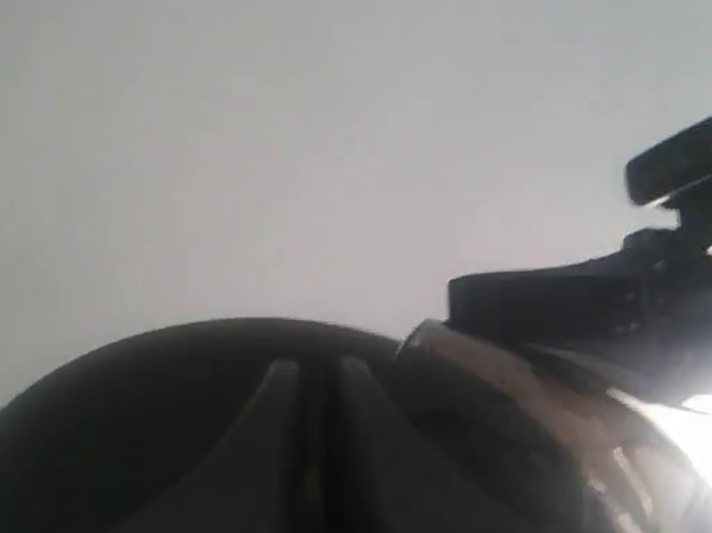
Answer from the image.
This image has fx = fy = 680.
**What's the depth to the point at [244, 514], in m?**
0.068 m.

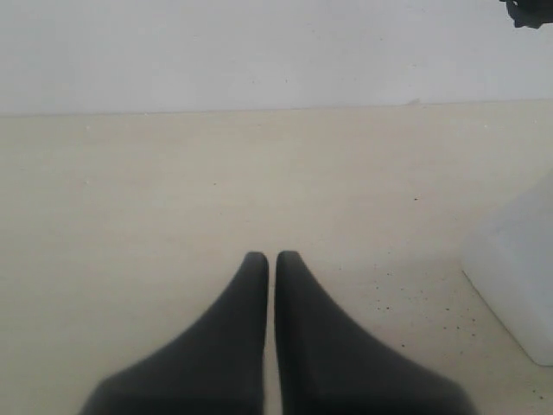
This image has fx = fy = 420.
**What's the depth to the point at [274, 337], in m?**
0.113 m.

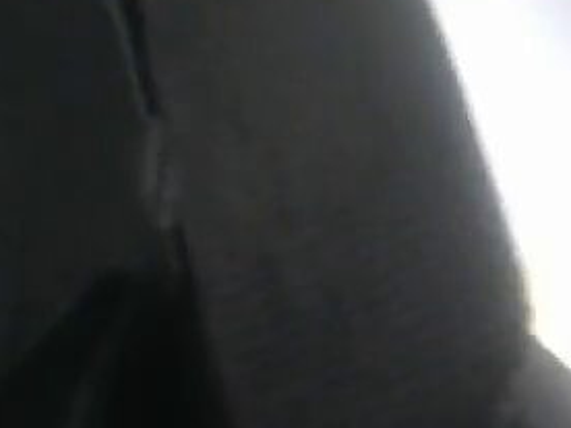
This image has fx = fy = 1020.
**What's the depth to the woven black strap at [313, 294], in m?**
0.103 m.

